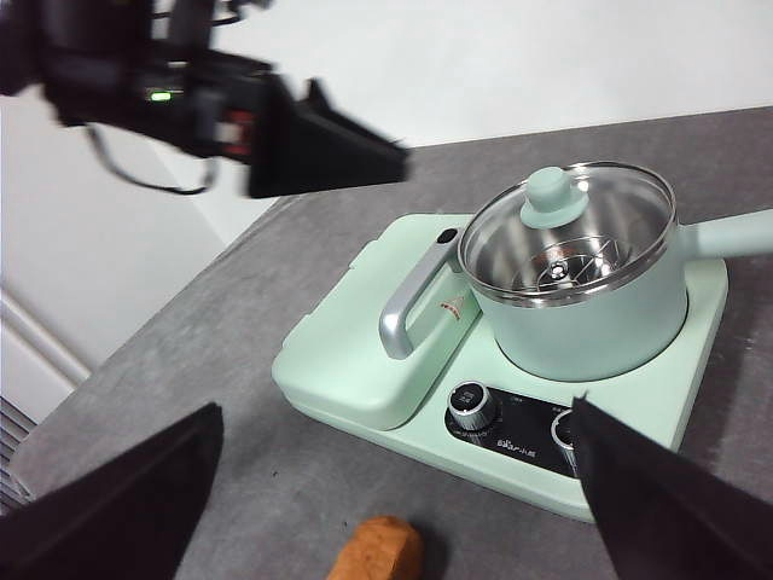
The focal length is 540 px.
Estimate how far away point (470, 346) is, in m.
0.483
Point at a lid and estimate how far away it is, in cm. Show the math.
Location: (581, 228)
Edges: (459, 248), (674, 221)
Size in the image = √((674 − 459)² + (248 − 221)²) = 217 px
Actual size ≈ 15.2 cm
Depth = focal length × actual size ÷ size in the image = 540 × 15.2 ÷ 217 = 37.8 cm
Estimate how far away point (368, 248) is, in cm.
62.6
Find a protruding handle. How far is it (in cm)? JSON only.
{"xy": [393, 331], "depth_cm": 44.8}
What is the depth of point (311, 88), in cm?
33.2
